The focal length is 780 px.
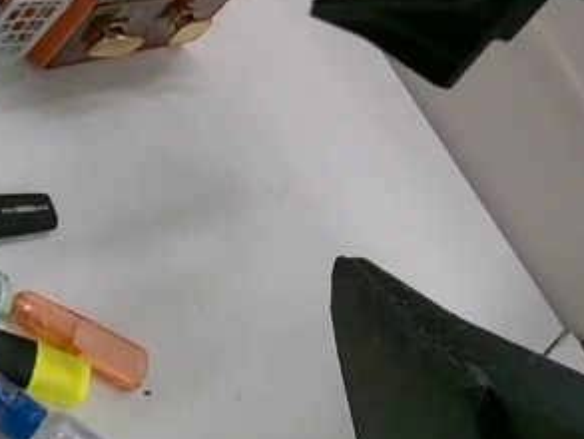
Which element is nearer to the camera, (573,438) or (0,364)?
(573,438)

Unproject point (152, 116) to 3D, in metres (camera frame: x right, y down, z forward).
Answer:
(-0.102, -0.075, 0.558)

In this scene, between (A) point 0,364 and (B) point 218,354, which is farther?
(B) point 218,354

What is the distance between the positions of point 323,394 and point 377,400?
1.418ft

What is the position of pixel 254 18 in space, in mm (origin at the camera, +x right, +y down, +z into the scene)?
(-36, -188, 730)

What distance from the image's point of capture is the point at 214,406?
470 mm

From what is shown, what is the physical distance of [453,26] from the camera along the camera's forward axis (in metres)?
0.38

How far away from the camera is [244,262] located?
55.2 centimetres

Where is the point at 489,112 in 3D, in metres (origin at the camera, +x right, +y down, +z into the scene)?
(0.202, -0.112, 0.850)

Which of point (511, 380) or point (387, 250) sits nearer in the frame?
point (511, 380)

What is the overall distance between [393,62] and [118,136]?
0.44 meters

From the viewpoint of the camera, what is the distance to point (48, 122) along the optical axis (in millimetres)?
484

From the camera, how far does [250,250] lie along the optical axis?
56.2 centimetres

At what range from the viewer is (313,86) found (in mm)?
742

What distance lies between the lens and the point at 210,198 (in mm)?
559

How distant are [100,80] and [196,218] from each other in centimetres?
11.9

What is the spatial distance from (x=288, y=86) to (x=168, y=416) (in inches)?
14.18

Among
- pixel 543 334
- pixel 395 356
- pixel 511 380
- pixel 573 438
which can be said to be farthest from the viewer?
pixel 543 334

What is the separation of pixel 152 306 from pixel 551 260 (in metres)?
0.51

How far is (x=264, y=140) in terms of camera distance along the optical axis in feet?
2.10

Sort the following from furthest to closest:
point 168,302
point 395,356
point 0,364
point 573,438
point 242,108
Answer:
point 242,108, point 168,302, point 0,364, point 395,356, point 573,438

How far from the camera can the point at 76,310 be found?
43.1cm
